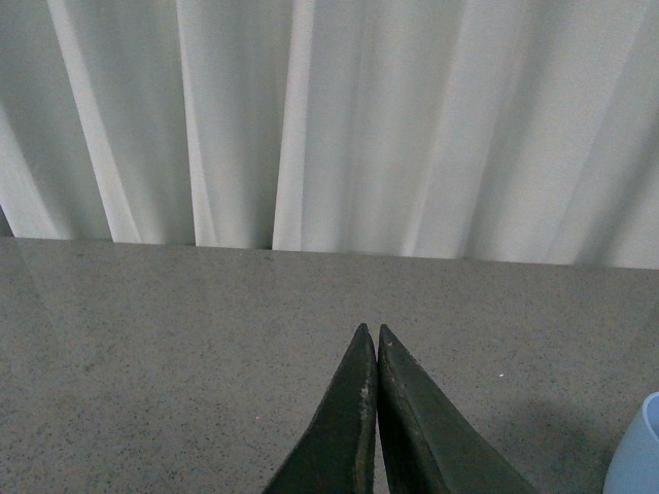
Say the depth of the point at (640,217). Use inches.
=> about 24.1 in
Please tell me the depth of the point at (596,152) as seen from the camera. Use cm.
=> about 55.1 cm
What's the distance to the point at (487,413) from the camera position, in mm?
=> about 409 mm
